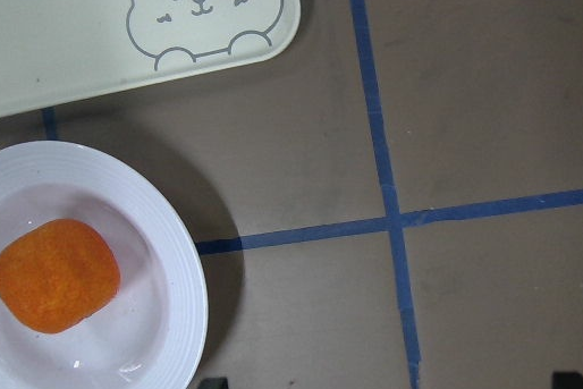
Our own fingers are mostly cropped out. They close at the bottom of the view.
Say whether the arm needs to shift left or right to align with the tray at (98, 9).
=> Left
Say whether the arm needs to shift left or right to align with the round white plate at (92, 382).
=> Left
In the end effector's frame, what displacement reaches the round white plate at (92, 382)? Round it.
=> Left by 0.21m, then down by 0.11m, then forward by 0.23m
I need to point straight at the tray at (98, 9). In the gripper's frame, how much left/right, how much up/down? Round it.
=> Left by 0.19m, then up by 0.17m
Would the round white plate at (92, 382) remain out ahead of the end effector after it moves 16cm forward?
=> Yes
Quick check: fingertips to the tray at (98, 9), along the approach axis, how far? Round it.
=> 0.24m
